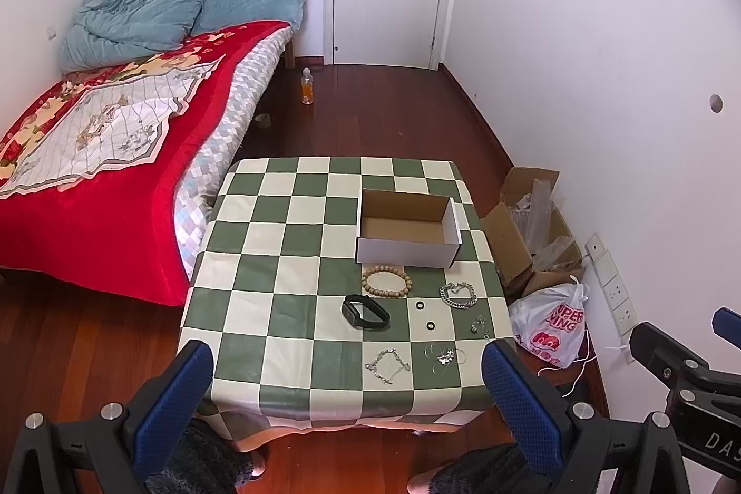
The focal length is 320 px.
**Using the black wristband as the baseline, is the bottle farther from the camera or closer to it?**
farther

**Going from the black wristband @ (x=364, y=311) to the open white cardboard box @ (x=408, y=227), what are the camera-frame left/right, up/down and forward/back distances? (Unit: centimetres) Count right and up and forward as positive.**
(9, 15, 12)

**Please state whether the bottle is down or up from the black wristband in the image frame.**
up

